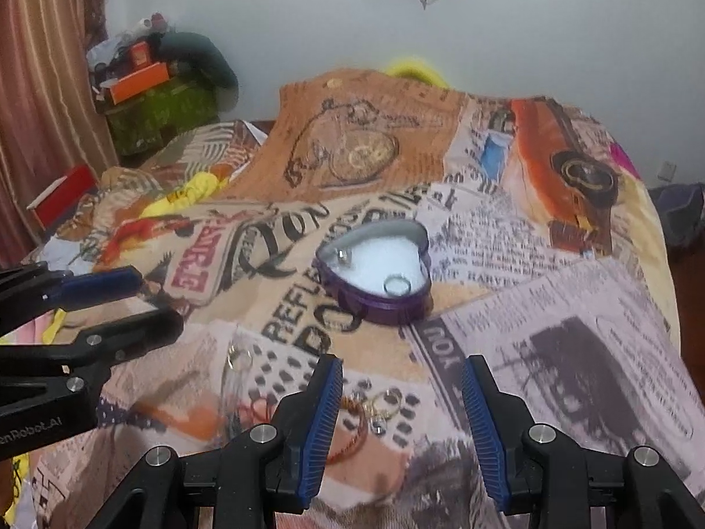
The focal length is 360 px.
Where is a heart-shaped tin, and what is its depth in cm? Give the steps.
Location: (377, 270)
Endpoints: (318, 276), (429, 269)
Apparent span = √((429 - 318)² + (276 - 269)²) = 111 px
Real span ≈ 9.2 cm
Distance = focal length × real span / apparent span = 360 × 9.2 / 111 = 29.8 cm
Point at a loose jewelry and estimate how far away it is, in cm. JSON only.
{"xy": [377, 410], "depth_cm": 22.1}
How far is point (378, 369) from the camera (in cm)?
24.8
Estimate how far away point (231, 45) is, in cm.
131.9
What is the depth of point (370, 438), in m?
0.205
